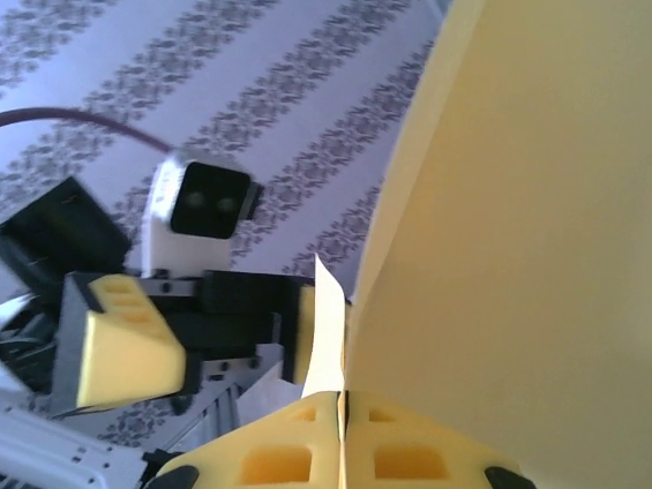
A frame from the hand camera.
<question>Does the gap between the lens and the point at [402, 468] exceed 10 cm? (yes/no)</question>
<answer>no</answer>
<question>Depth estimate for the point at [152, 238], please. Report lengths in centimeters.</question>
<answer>about 24.9 cm</answer>
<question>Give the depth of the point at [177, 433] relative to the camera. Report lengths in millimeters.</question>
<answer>about 834 mm</answer>
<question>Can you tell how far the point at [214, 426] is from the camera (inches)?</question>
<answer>about 30.9 in</answer>
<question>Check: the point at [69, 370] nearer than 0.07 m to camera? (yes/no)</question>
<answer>no</answer>
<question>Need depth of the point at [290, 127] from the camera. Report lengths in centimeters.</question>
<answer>about 76.6 cm</answer>
